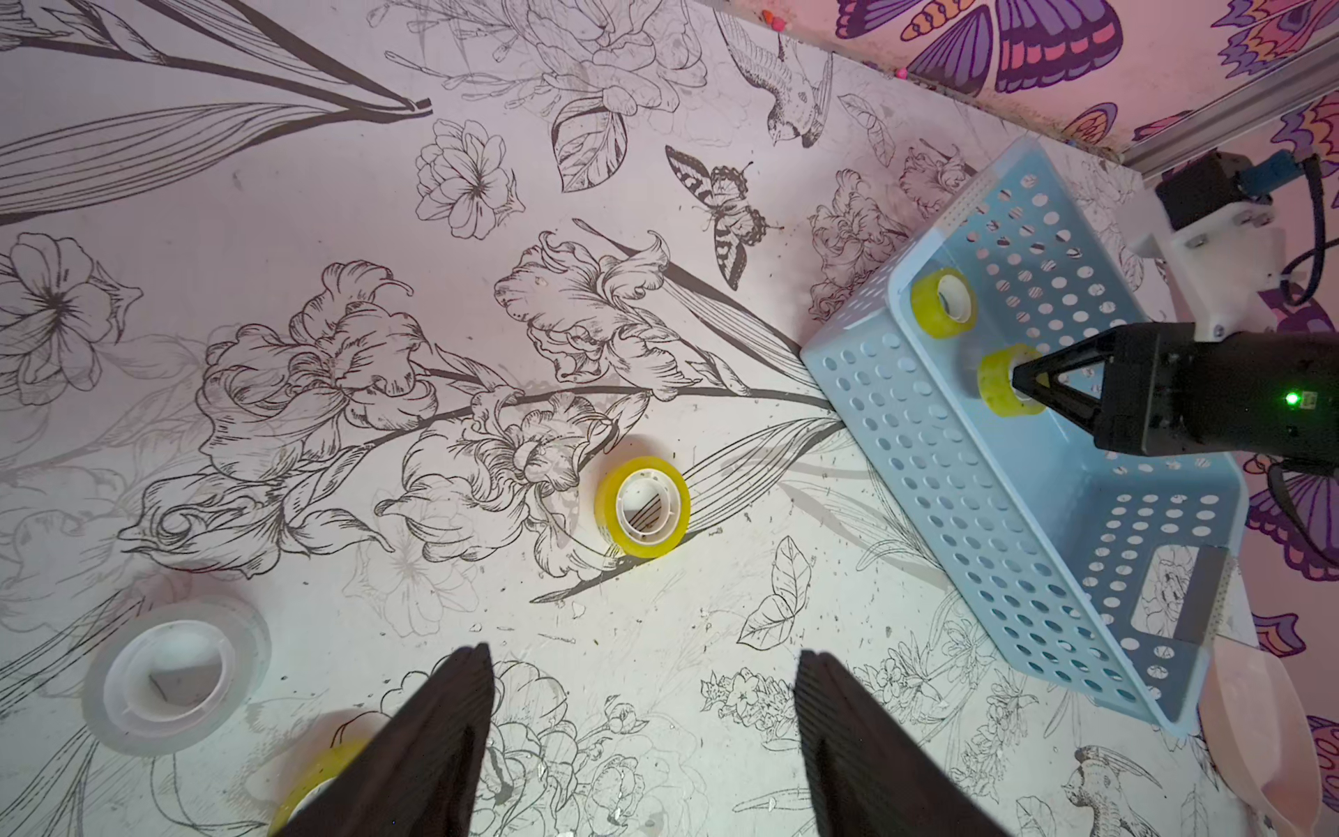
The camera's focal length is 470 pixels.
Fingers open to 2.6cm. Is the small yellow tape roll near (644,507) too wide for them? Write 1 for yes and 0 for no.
1

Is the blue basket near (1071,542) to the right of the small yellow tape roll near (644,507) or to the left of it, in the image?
right

